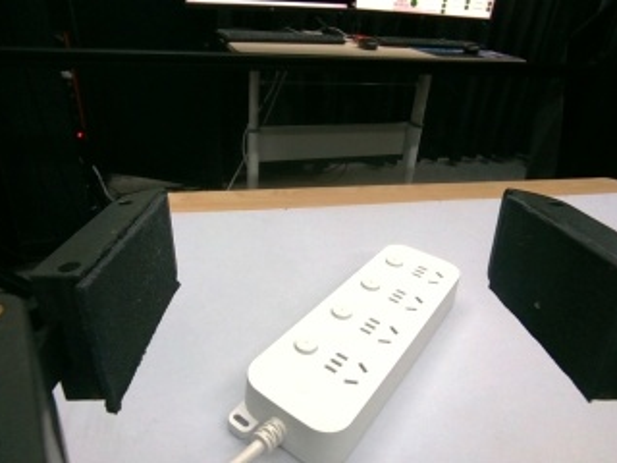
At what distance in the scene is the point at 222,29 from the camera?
1535mm

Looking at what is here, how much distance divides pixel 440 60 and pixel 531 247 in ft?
4.246

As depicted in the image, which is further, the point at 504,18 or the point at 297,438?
the point at 504,18

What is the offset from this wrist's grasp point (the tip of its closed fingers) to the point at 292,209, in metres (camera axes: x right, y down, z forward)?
(-0.028, -0.029, 0.396)

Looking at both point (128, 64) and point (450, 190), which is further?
point (128, 64)

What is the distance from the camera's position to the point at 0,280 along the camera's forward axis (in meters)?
1.172

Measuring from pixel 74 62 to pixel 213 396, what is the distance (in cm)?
98.7

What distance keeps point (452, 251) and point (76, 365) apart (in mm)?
416

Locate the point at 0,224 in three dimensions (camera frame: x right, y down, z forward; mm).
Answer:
(-967, -21, 1292)

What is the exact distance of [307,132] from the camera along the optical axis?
1934 mm

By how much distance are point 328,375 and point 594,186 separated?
2.195 ft

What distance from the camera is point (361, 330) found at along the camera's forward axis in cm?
27.7

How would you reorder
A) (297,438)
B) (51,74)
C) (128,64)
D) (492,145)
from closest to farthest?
(297,438), (128,64), (51,74), (492,145)

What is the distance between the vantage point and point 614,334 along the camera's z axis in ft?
0.245

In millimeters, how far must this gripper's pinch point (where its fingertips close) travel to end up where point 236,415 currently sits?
170

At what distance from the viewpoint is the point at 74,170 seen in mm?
1380

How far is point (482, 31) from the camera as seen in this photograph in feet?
6.591

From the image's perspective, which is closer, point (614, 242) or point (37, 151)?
point (614, 242)

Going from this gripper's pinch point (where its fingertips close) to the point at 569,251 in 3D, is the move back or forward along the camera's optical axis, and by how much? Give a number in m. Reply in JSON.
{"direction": "back", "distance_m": 0.027}

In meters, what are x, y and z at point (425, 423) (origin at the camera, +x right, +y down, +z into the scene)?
(0.071, 0.117, 0.255)

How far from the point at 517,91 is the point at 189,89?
207.4 centimetres

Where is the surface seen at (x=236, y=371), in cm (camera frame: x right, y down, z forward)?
(-4.8, 9.3, 27.8)

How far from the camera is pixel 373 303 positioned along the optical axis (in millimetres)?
306

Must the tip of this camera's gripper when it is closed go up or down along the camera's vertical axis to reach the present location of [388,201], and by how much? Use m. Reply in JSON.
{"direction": "up", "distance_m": 0.044}

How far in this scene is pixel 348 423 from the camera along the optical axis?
21.3 centimetres

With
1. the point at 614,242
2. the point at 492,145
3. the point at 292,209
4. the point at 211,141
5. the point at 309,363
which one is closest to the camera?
the point at 614,242

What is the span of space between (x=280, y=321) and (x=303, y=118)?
212.6 cm
